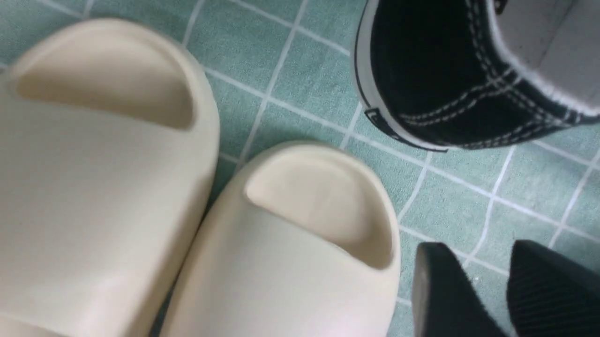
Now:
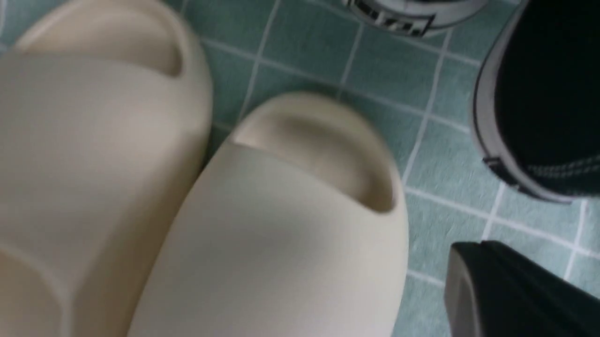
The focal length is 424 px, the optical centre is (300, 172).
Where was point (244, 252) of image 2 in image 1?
[260, 328]
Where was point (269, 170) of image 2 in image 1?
[282, 240]
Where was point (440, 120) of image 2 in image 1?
[438, 168]
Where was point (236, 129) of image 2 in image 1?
[248, 180]
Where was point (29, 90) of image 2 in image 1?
[37, 153]
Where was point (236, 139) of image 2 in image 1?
[247, 191]
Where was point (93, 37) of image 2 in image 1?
[94, 69]
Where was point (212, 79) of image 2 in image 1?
[217, 113]
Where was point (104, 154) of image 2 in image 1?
[122, 227]
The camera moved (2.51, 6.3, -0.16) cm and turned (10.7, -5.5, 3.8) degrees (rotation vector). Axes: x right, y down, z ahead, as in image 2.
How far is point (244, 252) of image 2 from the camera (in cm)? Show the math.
Same point in image 1: (260, 328)
Lens distortion: small
Corrected for the turn = (260, 328) rotated by (-10.7, 5.5, -3.8) degrees = (313, 426)
Shift in y = 426 - 252 = 174 px
Pixels from centre = 426 - 172 = 254 px
Depth = (focal length * move down - pixels from centre * move ahead) / shift = (424 * 6.3 - 254 * (-0.16)) / 174 = (2671.2 - (-40.64)) / 174 = 2711.84 / 174 = 15.6 cm
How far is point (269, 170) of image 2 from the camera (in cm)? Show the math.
Same point in image 1: (282, 240)
Lens distortion: small
Corrected for the turn = (282, 240) rotated by (-10.7, 5.5, -3.8) degrees = (330, 325)
Shift in y = 325 - 170 = 155 px
Pixels from centre = 325 - 172 = 153 px
Depth = (focal length * move down - pixels from centre * move ahead) / shift = (424 * 6.3 - 153 * (-0.16)) / 155 = (2671.2 - (-24.48)) / 155 = 2695.68 / 155 = 17.4 cm
